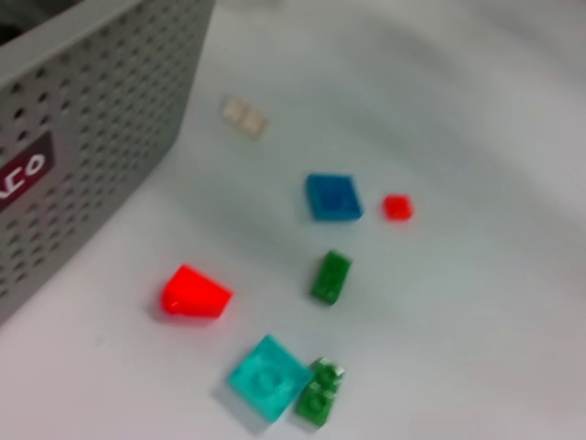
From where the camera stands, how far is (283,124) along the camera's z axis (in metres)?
0.403

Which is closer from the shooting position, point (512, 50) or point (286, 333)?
point (286, 333)

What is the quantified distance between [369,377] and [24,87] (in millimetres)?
227

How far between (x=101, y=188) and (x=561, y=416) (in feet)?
0.964

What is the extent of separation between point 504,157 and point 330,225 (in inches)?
7.52

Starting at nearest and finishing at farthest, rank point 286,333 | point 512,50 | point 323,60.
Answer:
1. point 286,333
2. point 323,60
3. point 512,50

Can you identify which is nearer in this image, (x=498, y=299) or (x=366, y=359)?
(x=366, y=359)

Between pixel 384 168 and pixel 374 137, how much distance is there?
0.100ft

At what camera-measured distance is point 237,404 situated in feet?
0.916

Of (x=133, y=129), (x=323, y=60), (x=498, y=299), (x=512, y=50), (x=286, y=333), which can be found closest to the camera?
(x=133, y=129)

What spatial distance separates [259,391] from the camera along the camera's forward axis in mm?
278

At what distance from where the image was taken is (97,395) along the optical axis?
0.858ft

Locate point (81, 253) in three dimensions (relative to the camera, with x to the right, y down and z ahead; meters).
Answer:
(-0.110, 0.016, 0.299)

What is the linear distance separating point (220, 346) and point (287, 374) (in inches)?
1.49

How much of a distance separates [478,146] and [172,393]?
0.321 meters

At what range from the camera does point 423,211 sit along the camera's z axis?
15.69 inches

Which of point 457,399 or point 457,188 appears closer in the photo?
point 457,399

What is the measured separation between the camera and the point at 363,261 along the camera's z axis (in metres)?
0.356

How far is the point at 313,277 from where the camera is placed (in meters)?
0.337

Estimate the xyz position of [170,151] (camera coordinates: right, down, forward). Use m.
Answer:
(-0.074, -0.046, 0.356)

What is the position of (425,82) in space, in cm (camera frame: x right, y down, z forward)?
(12.0, -12.3, 48.9)

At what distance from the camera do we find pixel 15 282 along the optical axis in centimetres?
23.7

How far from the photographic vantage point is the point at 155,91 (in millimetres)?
263
